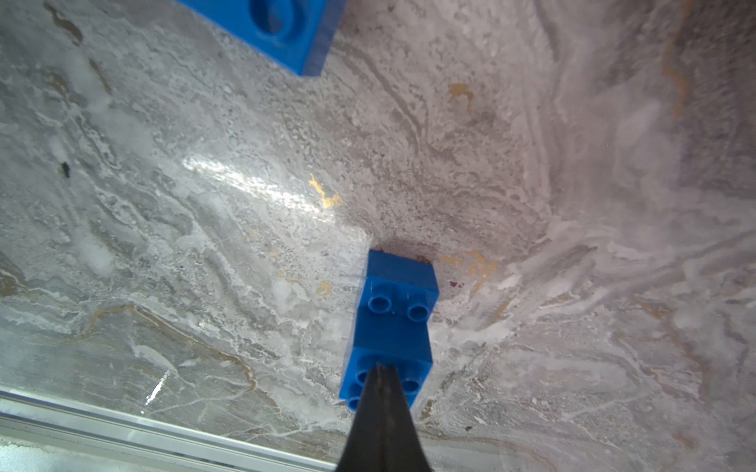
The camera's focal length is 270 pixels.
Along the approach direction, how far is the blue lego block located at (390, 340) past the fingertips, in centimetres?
Still 1.2 cm.
